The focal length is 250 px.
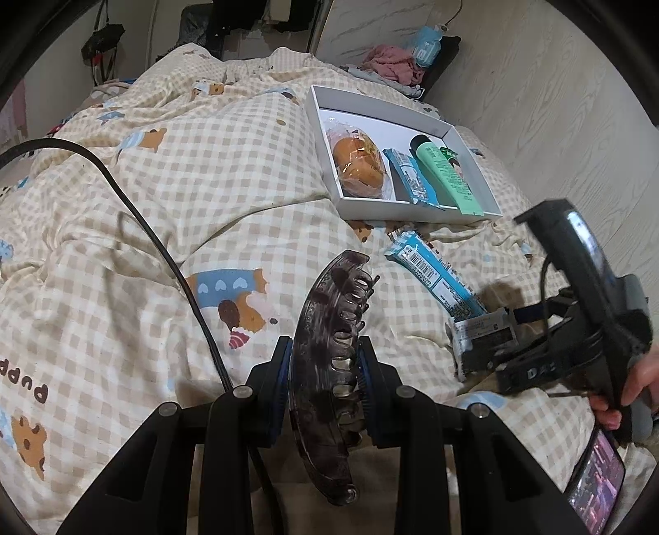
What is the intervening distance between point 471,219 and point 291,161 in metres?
0.242

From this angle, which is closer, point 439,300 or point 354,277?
point 354,277

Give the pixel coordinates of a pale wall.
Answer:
(569, 95)

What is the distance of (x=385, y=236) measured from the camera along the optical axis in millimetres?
264

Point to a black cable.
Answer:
(157,247)

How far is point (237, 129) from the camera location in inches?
7.65

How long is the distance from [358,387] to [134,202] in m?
0.201

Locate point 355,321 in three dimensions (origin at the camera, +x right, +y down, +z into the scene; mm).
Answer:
(14, 19, 113)

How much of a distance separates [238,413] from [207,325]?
0.285 feet

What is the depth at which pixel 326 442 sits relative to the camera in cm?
8.3

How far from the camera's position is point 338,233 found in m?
0.190

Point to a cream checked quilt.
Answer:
(214, 173)

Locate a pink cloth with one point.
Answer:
(393, 68)

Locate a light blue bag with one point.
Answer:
(426, 43)

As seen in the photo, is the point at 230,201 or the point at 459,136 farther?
the point at 459,136

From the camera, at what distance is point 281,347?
106mm

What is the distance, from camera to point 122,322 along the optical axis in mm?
107

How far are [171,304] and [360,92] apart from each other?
1.332ft

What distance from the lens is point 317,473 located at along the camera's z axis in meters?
0.076

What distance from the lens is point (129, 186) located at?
15.1cm

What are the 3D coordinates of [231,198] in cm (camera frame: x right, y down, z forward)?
(-7.0, -6.2, 17.8)

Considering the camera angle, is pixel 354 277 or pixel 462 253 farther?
pixel 462 253
